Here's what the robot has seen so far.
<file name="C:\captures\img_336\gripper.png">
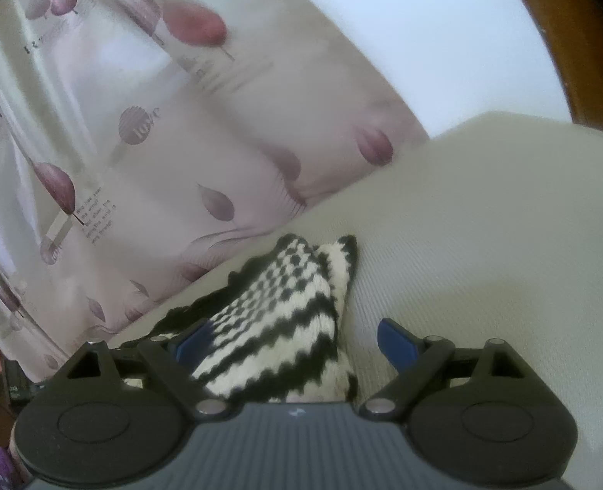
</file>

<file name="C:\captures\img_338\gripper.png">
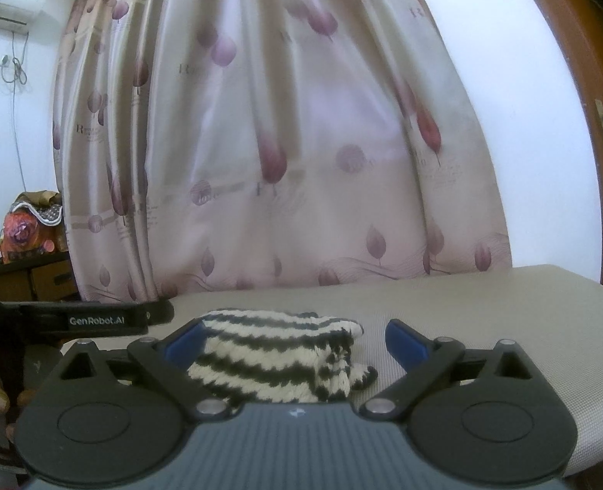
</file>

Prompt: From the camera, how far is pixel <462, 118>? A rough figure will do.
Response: 60 cm.

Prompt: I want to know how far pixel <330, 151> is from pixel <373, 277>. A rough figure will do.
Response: Best guess: 35 cm.

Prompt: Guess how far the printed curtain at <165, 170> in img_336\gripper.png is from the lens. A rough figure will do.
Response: Depth: 48 cm.

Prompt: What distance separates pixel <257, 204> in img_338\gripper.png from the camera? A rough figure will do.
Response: Roughly 81 cm from the viewpoint.

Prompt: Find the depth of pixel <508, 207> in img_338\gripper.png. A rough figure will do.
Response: Pixel <508, 207> in img_338\gripper.png sits about 62 cm away.

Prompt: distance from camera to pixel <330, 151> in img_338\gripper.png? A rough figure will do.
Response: Pixel <330, 151> in img_338\gripper.png sits about 72 cm away.

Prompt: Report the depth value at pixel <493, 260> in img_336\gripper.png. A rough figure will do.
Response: Somewhere near 17 cm.

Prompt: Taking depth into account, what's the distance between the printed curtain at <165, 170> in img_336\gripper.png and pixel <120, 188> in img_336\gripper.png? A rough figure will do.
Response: Around 11 cm.

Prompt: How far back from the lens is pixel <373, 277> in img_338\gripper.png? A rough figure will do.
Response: Around 74 cm.

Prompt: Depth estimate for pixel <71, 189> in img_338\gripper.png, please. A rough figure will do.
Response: Estimated at 92 cm.

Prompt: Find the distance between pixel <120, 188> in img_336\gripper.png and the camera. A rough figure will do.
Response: That's 47 cm.

